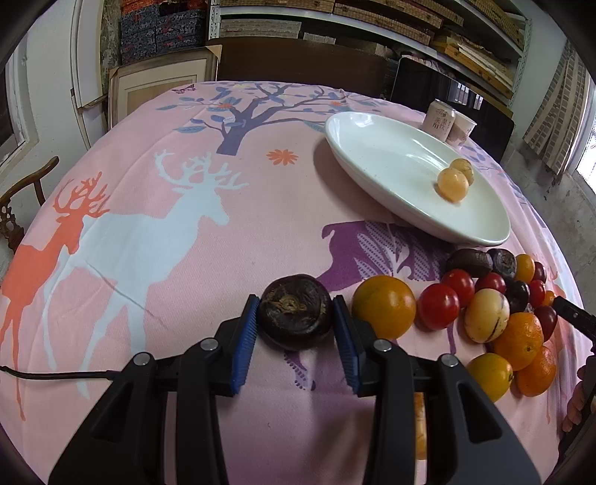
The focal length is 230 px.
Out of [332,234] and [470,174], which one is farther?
[470,174]

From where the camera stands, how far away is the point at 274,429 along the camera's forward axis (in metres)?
0.086

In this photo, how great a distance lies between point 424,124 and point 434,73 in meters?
2.488

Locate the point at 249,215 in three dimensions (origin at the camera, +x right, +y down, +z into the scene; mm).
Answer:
(-35, -24, 173)

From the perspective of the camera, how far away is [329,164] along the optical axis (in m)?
0.236

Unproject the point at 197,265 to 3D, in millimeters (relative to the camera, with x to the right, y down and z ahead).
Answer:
(-62, 12, 138)

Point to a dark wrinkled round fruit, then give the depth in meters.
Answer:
(295, 312), 0.108 meters

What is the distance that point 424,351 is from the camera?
12.1 centimetres

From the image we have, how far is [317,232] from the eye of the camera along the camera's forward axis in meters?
0.173

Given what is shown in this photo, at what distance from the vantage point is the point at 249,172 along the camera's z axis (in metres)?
0.209

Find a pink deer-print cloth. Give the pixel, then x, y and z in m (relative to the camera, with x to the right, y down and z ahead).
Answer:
(208, 239), at (-0.060, -0.004, 0.152)

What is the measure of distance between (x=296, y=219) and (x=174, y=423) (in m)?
0.161

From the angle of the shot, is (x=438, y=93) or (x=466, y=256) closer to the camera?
(x=466, y=256)

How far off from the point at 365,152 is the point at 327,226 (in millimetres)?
140

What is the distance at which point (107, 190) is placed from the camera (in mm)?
161

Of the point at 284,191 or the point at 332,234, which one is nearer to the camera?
the point at 332,234

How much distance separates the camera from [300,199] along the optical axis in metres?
0.193

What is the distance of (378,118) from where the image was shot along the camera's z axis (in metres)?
0.296

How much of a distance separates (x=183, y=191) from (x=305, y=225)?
10.9 cm
